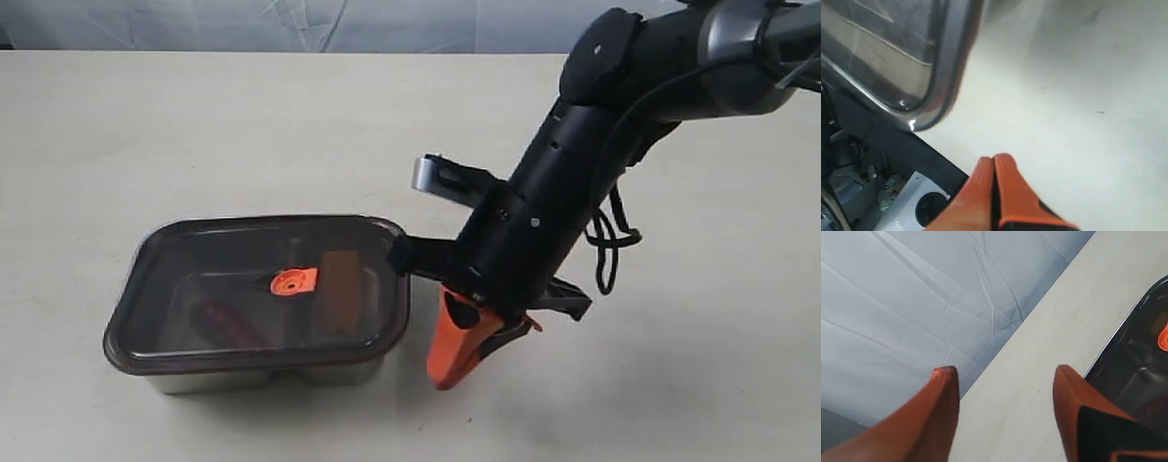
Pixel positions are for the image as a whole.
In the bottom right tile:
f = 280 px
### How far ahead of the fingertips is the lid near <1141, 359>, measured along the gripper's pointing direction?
24.4 cm.

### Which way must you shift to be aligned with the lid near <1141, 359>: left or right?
Right.

